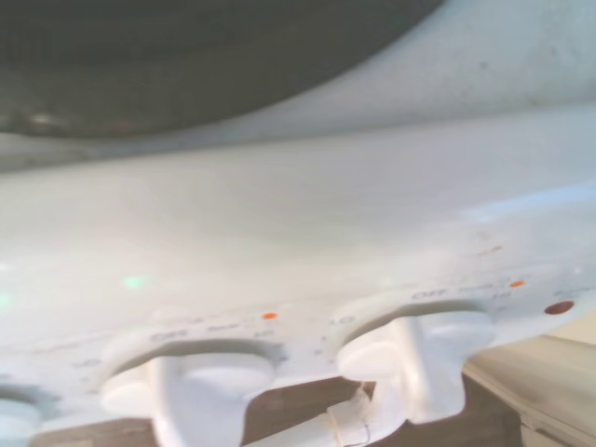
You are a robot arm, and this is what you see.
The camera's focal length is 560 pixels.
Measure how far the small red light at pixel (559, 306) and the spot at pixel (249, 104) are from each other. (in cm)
Roughly 12.5 cm.
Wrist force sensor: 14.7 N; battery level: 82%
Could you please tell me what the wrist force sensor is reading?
The wrist force sensor is reading 14.7 N.
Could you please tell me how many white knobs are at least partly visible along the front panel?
Three knobs
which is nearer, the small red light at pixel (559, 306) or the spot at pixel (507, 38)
The spot at pixel (507, 38).
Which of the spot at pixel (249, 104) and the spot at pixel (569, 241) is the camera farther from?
The spot at pixel (569, 241).
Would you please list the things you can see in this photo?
I can see a white stove with a dark burner, white control knobs, small orange and red indicator marks or lights, and a brownish floor below.
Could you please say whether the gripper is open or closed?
Sorry, I can't tell from this view
